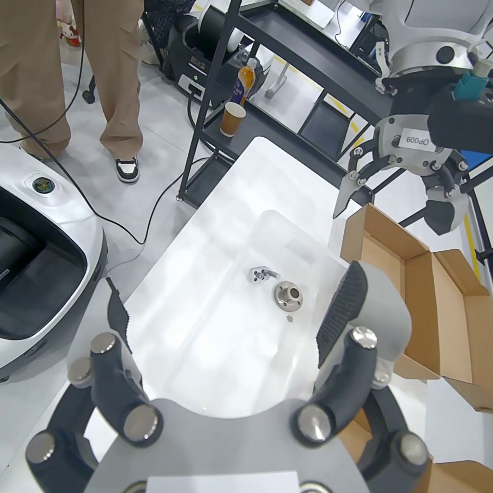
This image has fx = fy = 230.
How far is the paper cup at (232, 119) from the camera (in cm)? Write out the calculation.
True span ~ 10.6 cm
Edge pixels: (229, 136), (236, 103)
Span in pixels = sqrt((236 - 229)**2 + (136 - 103)**2) = 34 px
Depth = focal length * true span / span in pixels = 230 * 10.6 / 34 = 71.7 cm
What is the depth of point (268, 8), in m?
0.626
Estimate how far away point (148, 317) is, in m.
0.309
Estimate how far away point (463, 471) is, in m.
0.282
